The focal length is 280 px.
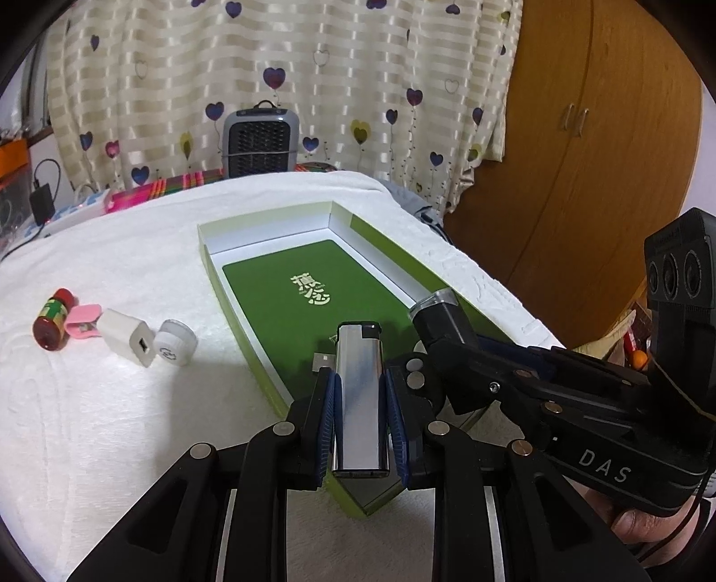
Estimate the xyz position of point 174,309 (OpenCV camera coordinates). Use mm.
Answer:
(-142, 5, 181)

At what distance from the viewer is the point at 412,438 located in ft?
0.237

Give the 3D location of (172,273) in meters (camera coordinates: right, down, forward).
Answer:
(-0.167, -0.028, 0.209)

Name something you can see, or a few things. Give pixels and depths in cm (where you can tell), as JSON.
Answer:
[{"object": "wooden wardrobe", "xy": [582, 157]}, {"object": "green box", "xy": [215, 244], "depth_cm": 22.1}, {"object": "white towel", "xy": [134, 425], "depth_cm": 11.2}, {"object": "grey heater", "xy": [260, 143], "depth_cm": 33.7}, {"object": "silver lighter", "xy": [359, 394], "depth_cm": 10.7}, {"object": "red bottle", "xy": [53, 320]}]

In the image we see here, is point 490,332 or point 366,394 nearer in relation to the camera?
point 366,394

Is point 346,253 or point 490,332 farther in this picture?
point 346,253

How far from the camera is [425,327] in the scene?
139mm

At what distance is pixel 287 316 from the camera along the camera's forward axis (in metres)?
0.193

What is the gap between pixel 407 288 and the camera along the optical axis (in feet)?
0.765

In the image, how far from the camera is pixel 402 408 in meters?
0.086

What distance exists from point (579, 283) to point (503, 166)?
1.513ft

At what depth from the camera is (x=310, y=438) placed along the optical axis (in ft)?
0.243

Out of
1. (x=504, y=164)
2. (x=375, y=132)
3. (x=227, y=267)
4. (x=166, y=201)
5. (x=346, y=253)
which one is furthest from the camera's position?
(x=504, y=164)

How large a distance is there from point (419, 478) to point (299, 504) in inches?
3.24

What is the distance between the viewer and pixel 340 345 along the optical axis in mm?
127

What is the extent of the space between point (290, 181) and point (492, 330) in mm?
328

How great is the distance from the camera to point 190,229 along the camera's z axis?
0.843ft

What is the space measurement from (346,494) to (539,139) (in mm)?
972
